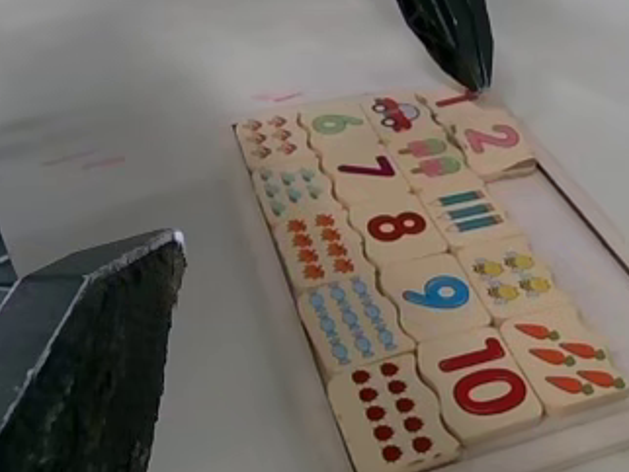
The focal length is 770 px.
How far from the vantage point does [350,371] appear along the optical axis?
226mm

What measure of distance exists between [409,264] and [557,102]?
133 mm

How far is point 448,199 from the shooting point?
0.284 metres

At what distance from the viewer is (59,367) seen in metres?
0.069

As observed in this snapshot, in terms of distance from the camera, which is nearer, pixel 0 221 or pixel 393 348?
pixel 393 348

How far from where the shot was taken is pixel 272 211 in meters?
0.285

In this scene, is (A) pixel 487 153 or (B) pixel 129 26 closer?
(A) pixel 487 153

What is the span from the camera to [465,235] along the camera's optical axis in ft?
0.883

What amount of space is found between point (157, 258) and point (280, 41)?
319 millimetres

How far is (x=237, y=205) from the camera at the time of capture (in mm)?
295

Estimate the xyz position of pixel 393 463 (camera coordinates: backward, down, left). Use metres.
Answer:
(-0.202, 0.060, -0.021)

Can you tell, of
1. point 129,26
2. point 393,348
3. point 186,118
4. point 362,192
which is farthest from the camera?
point 129,26

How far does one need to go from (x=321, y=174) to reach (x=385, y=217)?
3.6cm

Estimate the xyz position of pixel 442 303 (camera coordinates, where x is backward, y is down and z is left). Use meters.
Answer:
(-0.244, 0.022, -0.041)

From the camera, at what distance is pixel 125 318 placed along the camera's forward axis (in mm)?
85

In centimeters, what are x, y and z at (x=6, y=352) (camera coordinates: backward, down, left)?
(-6.8, 1.0, 2.6)

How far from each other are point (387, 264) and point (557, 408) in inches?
2.98

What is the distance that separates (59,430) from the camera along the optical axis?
0.068 meters

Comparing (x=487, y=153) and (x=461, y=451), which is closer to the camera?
(x=461, y=451)

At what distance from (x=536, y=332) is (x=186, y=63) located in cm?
23.5

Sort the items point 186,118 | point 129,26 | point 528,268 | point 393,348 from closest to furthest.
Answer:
point 393,348, point 528,268, point 186,118, point 129,26

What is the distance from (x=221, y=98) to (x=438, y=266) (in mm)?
152

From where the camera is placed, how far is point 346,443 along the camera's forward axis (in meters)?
0.210
